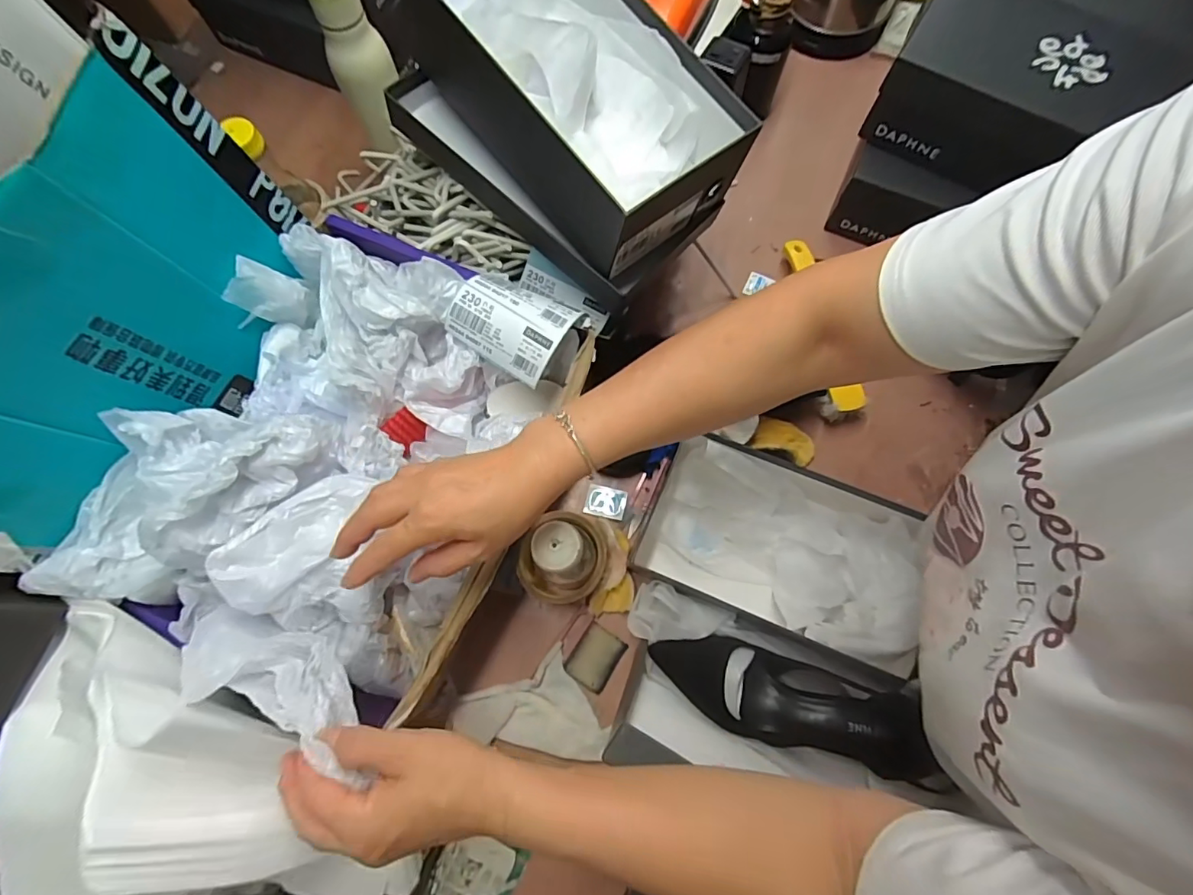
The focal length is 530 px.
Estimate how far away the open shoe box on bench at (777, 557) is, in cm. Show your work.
Edge pixels: (652, 508), (919, 615)
Actual size across the line of sight ≈ 29.5 cm
Apparent size = √((919 − 652)² + (615 − 508)²) = 288 px
Distance = focal length × actual size ÷ apparent size = 530 × 29.5 ÷ 288 = 54.3 cm
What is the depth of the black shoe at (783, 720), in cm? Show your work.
Edge pixels: (648, 647), (952, 787)
Actual size across the line of sight ≈ 31.2 cm
Apparent size = √((952 − 648)² + (787 − 647)²) = 335 px
Distance = focal length × actual size ÷ apparent size = 530 × 31.2 ÷ 335 = 49.4 cm
